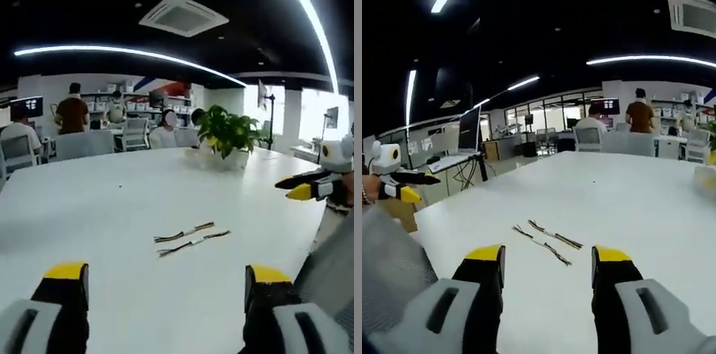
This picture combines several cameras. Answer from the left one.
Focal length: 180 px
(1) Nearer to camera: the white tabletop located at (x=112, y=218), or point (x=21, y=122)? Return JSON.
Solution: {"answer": "white tabletop located at (x=112, y=218)"}
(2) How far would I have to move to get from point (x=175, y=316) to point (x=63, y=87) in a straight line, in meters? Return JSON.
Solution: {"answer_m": 6.014}
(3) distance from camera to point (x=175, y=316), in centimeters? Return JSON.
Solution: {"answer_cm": 19.8}
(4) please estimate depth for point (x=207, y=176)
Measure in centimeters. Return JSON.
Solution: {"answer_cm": 80.9}
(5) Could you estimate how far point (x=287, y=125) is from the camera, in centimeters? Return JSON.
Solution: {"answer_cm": 478.6}
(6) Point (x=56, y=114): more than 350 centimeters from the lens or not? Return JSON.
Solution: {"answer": false}
